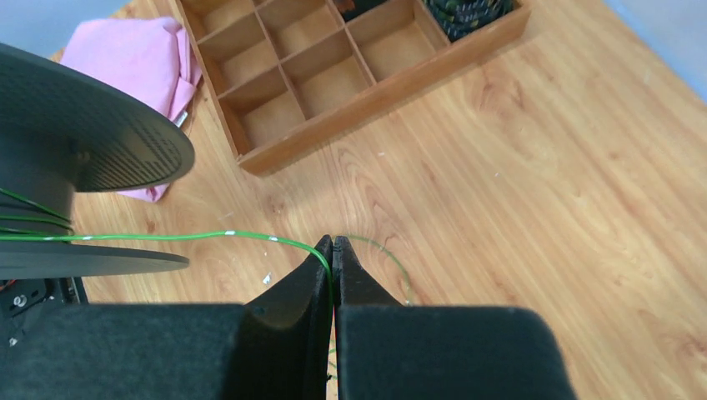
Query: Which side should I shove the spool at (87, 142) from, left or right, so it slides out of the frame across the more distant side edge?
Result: left
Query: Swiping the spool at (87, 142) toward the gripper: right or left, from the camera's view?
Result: right
